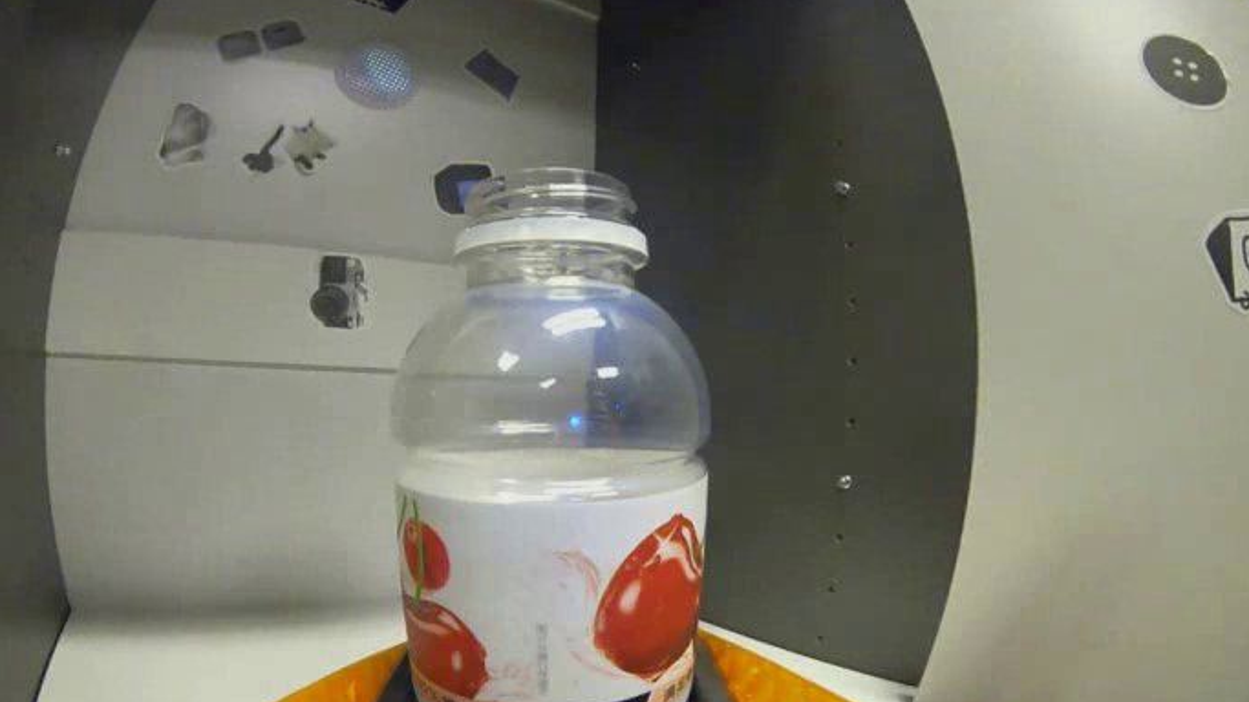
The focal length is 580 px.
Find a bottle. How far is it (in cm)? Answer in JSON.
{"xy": [553, 518], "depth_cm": 9.1}
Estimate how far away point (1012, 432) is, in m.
0.173
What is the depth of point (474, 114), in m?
0.373
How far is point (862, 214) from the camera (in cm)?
24.7
